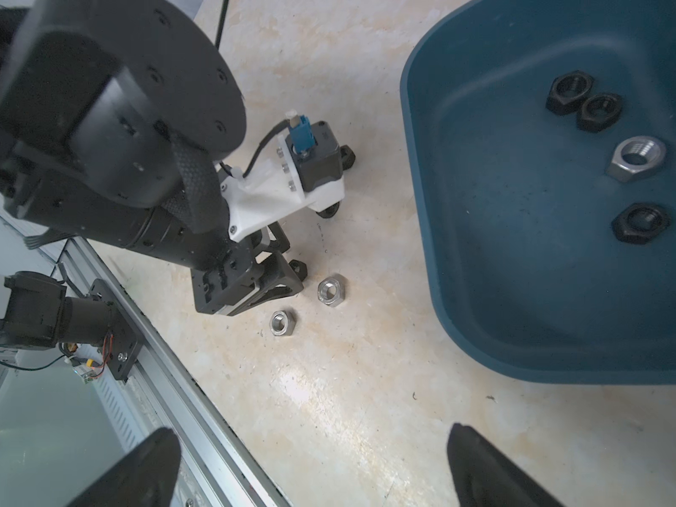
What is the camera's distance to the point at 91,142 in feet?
0.35

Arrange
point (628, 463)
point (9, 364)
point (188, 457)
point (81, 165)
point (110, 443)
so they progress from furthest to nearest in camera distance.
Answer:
point (9, 364) > point (110, 443) > point (188, 457) > point (628, 463) > point (81, 165)

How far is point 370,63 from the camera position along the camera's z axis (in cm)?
33.7

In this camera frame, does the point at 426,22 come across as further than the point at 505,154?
Yes

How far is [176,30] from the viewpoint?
0.353 feet

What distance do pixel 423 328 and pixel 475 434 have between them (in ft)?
0.49

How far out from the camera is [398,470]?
0.21 metres

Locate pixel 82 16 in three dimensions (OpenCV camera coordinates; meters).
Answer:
(-0.077, -0.066, 0.082)

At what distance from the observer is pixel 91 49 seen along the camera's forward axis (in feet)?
0.28

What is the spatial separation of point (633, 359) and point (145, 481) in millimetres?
245

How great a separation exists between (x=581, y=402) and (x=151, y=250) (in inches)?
11.03

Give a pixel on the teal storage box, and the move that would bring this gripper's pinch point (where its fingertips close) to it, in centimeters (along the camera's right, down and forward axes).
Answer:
(485,263), offset (11.8, -4.8, 13.4)

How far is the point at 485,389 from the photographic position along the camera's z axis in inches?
8.04

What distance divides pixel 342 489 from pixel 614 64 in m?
0.36

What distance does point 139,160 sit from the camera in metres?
0.11

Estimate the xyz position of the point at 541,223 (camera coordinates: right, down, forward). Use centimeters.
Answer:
(14.4, -1.9, 21.8)

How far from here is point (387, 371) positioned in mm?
235

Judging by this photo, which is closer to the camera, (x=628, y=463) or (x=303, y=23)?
(x=628, y=463)
